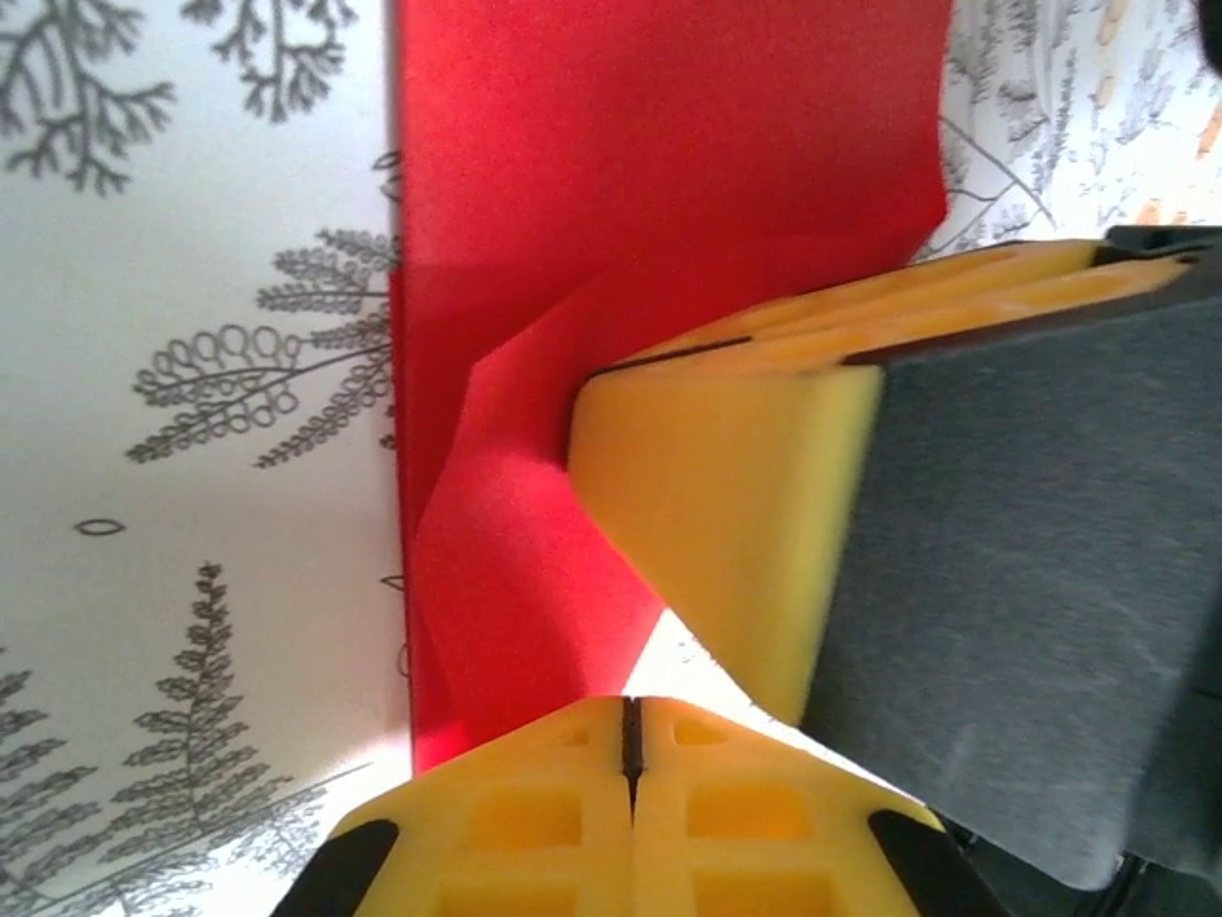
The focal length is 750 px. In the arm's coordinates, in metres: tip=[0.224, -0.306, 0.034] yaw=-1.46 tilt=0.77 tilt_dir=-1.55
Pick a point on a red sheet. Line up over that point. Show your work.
Red sheet: at (634, 170)
Spot straight below the gripper: (539, 657)
Error right in the image ≈ 0.018 m
Error up in the image ≈ 0.063 m
Image right, in the arm's axes = (cos(yaw), sin(yaw)) = (cos(-1.46), sin(-1.46)) = (0.111, -0.994)
Image up, in the arm's axes = (-sin(yaw), cos(yaw)) = (0.994, 0.111)
Move = error right · image right + error up · image up = 0.018 · (0.111, -0.994) + 0.063 · (0.994, 0.111) = (0.065, -0.011) m
New position = tip + move = (0.224, -0.306) + (0.065, -0.011) = (0.289, -0.317) m
Distance to move = √(0.065² + (-0.011)²) = 0.066 m
Lined up before the move (within 0.02 m)? 0.066 ≥ 0.02, so no
